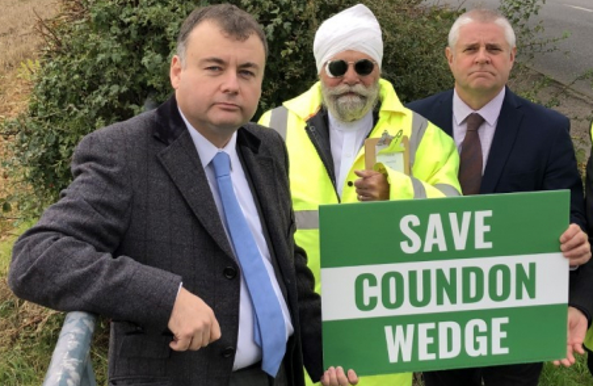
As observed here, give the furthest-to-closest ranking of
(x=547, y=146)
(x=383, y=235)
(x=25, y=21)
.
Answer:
(x=25, y=21) > (x=547, y=146) > (x=383, y=235)

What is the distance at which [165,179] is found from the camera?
1.88 m

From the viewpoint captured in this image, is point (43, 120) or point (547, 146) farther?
point (43, 120)

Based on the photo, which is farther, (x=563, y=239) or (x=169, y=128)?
(x=563, y=239)

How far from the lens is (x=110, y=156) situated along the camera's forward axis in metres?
1.84

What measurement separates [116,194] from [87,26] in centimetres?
275

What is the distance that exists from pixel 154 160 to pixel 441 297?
1.09 m

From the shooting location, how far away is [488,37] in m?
2.77

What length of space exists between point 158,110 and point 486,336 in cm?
133

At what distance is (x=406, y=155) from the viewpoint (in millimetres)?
2718

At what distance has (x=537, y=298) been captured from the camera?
98.0 inches

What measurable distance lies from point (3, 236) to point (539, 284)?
15.7ft

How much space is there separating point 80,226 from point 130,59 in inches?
102

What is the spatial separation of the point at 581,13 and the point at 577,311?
57.6 ft

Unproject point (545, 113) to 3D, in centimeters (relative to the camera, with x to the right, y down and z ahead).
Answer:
(95, -30, 285)

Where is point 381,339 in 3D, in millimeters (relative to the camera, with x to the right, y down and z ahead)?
(276, 475, 2453)

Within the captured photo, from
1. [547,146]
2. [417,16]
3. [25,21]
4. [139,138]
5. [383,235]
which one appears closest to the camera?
[139,138]

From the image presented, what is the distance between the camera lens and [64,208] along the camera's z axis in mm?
1720

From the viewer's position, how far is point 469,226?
2.40 metres

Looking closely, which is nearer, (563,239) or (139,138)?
(139,138)

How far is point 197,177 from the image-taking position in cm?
190

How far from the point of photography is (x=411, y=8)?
594 centimetres

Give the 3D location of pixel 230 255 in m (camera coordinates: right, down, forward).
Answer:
(-0.16, 0.16, 1.90)
